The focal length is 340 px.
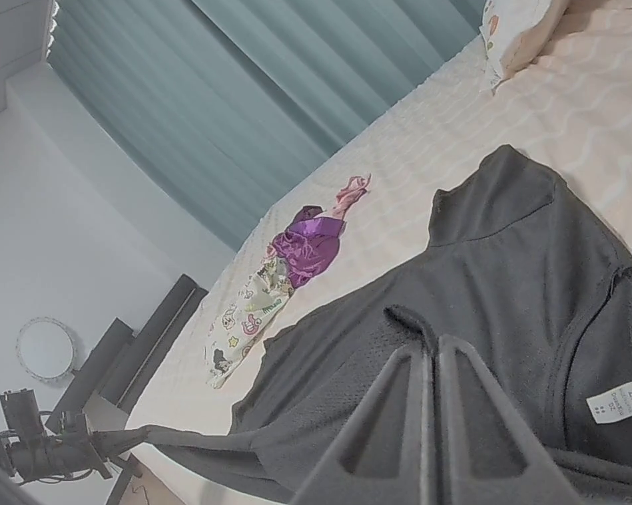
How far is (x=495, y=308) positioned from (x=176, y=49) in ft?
7.804

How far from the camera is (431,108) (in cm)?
81.5

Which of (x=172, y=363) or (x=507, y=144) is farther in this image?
(x=172, y=363)

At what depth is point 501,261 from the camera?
0.287m

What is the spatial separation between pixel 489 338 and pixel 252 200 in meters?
2.524

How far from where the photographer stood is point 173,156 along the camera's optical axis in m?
2.696

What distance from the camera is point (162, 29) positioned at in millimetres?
1893

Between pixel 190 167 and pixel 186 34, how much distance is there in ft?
3.459

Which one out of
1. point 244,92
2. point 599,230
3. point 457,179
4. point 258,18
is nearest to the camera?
point 599,230

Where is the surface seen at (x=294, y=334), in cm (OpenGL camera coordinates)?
(-3.8, -13.4, -59.2)

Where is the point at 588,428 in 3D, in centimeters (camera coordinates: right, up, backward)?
(13.7, -10.7, -14.7)

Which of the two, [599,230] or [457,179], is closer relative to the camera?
[599,230]

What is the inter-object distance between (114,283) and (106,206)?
62.6 cm

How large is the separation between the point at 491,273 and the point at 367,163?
75.3cm

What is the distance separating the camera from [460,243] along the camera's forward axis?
14.11 inches

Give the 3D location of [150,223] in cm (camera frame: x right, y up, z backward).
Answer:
(-143.7, 19.4, -301.7)

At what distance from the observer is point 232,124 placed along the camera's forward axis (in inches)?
86.63

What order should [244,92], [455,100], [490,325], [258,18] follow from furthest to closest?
1. [244,92]
2. [258,18]
3. [455,100]
4. [490,325]

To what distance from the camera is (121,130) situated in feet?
9.029

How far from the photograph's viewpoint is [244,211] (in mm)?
2802

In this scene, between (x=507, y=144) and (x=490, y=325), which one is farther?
(x=507, y=144)

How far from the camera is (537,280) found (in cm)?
23.7

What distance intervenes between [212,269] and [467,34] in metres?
2.761
